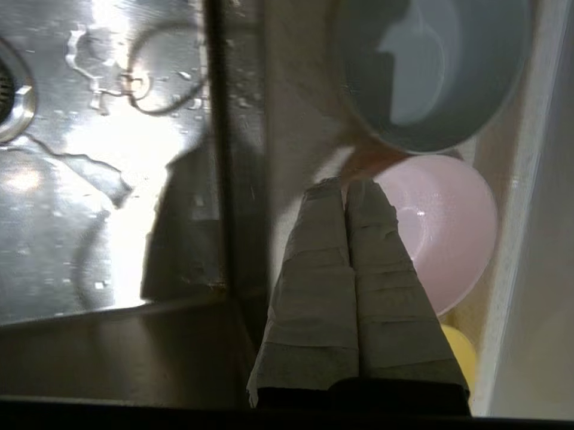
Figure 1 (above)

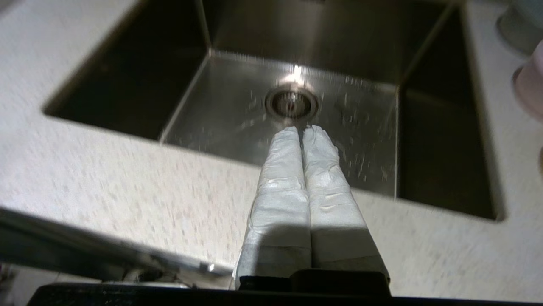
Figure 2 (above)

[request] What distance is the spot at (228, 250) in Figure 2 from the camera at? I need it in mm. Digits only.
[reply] 236
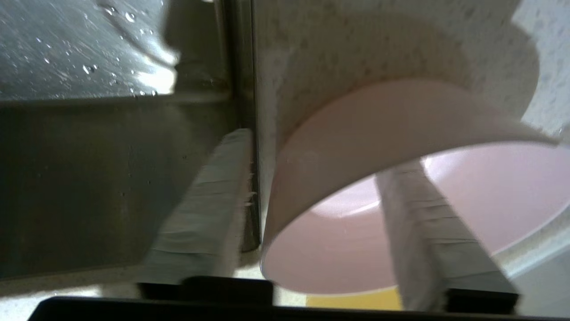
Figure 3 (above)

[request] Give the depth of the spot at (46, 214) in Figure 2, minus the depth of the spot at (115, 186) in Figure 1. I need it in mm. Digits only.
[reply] -197
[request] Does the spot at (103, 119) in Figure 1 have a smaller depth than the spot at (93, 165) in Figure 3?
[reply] No
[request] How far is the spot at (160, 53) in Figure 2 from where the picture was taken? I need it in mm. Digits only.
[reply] 525
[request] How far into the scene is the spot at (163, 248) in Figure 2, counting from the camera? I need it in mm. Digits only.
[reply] 237
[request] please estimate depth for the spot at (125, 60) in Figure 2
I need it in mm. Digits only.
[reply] 436
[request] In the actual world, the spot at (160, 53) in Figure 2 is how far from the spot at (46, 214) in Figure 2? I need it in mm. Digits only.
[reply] 371
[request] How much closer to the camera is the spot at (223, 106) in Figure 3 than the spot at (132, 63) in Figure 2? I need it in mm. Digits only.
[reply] 109
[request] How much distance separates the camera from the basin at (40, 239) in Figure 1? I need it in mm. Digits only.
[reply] 443
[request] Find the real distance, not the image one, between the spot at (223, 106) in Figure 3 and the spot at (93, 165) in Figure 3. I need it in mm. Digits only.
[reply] 151
